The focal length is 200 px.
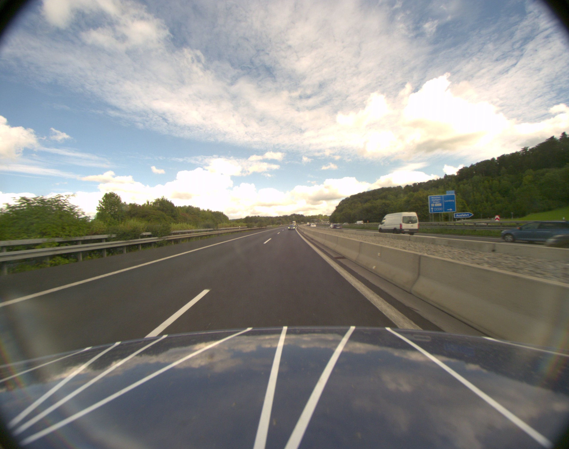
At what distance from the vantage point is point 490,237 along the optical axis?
18456 mm

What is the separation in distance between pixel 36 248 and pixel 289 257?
11.8 metres

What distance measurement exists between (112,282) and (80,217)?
21.6ft

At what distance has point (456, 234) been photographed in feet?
75.8

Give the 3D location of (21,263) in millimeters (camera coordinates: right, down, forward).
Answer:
(-10540, 1460, 7979)

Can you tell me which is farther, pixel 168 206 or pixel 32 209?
pixel 168 206

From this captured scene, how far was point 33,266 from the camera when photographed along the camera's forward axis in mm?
8820

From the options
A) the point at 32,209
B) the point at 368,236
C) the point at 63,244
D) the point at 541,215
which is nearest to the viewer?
the point at 32,209

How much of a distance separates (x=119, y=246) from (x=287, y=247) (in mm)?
10216

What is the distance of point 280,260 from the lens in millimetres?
9273

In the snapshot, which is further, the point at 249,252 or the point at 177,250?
the point at 177,250

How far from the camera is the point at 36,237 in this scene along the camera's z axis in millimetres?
8522

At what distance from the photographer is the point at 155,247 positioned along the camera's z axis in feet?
49.9

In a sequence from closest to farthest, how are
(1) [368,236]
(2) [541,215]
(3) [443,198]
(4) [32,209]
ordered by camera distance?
(4) [32,209] < (1) [368,236] < (3) [443,198] < (2) [541,215]

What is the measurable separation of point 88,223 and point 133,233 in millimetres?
2744

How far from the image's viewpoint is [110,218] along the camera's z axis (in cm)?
4082

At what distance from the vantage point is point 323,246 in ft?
47.8

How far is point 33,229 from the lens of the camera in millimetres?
8268

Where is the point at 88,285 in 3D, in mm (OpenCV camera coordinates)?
(-5743, 1722, 5826)

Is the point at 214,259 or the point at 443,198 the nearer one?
the point at 214,259

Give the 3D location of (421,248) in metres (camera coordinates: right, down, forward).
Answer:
(4.82, 0.78, 7.11)

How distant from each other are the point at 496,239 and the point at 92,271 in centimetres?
2721

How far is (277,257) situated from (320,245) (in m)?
5.84
